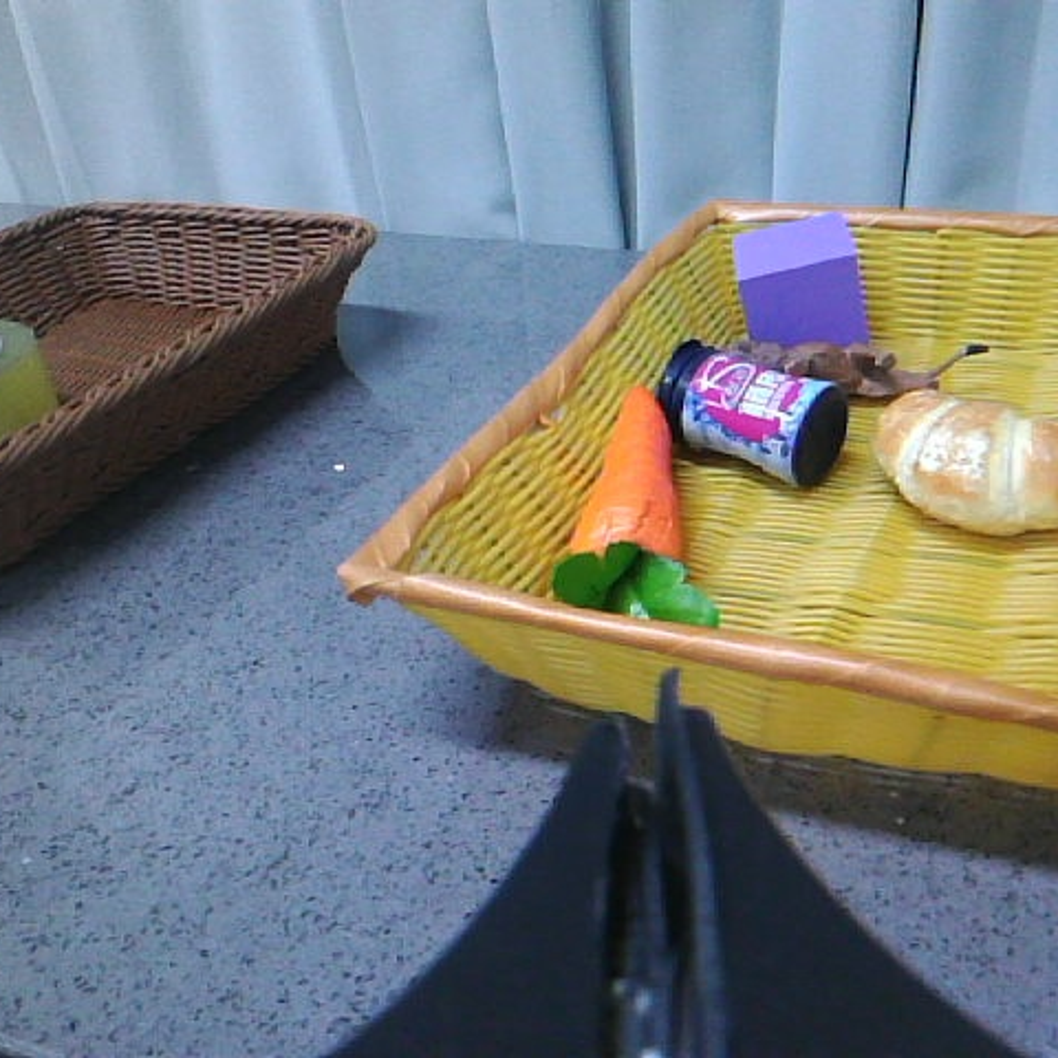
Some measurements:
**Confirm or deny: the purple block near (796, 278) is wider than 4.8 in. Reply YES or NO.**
NO

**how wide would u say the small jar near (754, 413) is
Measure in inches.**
~1.7 in

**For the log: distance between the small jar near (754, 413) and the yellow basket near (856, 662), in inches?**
~8.0 in

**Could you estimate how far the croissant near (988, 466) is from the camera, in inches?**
~16.7 in

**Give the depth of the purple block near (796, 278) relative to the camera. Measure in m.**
~0.535 m

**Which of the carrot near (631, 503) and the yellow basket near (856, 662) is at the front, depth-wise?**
the yellow basket

